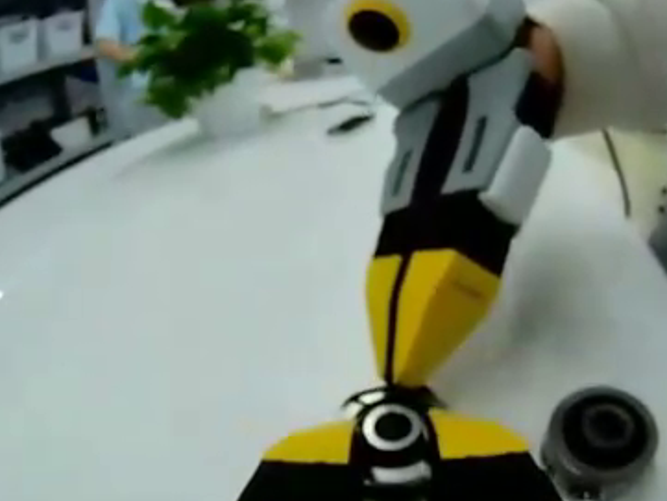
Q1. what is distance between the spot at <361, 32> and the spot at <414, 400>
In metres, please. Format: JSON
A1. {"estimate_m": 0.148}

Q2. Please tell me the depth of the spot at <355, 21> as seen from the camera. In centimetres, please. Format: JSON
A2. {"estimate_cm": 14.3}

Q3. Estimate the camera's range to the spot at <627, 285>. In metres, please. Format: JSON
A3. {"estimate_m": 0.180}

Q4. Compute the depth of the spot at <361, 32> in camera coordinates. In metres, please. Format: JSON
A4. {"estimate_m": 0.147}

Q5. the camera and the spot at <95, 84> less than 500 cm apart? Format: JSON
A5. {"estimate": true}

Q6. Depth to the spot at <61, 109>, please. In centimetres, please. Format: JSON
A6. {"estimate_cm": 215.6}

